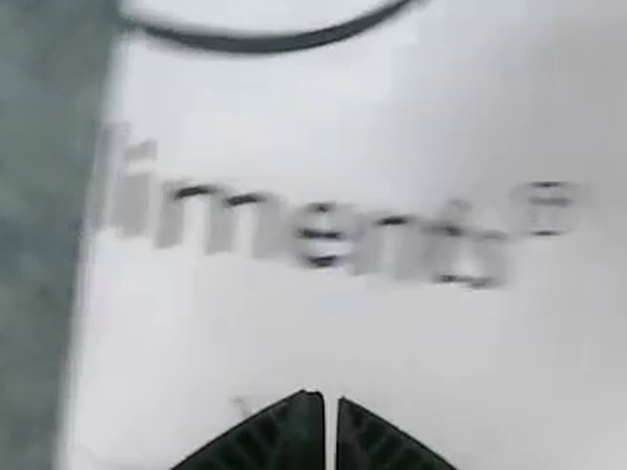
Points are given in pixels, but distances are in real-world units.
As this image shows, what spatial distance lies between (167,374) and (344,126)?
7.5 cm

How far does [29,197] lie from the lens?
0.558ft

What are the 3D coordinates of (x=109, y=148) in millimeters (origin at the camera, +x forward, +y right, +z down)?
(164, -42, -18)

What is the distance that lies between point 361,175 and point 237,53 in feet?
0.112

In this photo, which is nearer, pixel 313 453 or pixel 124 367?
pixel 313 453

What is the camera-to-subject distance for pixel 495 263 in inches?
6.45

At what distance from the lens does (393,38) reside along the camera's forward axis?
14.8cm

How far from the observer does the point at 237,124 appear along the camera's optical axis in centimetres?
15.8

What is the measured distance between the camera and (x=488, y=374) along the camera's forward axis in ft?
0.573

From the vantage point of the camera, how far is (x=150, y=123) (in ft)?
0.526

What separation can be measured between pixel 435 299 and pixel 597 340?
0.037 m

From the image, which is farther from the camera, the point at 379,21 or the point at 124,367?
the point at 124,367

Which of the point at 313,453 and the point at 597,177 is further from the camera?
the point at 597,177

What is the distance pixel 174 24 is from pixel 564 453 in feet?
0.429

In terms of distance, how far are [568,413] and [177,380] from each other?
0.093 meters

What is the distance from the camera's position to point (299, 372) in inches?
7.11

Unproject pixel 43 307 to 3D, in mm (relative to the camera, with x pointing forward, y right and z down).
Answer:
(181, -62, 17)

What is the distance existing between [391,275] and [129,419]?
3.02 inches

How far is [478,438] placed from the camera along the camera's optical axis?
7.17 inches

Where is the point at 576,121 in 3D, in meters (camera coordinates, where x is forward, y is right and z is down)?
(0.150, 0.051, -0.022)

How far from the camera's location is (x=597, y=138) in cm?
15.1
